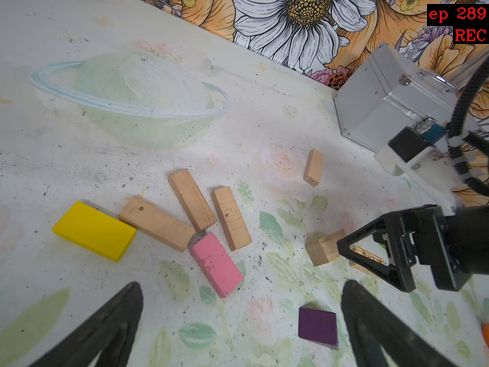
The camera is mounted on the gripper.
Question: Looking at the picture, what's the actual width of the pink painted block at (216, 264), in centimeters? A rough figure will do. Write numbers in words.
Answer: Three centimetres.

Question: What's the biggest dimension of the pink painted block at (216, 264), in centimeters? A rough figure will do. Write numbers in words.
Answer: Six centimetres.

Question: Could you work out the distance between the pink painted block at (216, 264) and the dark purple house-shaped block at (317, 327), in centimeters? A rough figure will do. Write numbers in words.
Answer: Fourteen centimetres.

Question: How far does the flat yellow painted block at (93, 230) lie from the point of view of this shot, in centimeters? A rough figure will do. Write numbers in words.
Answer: Nineteen centimetres.

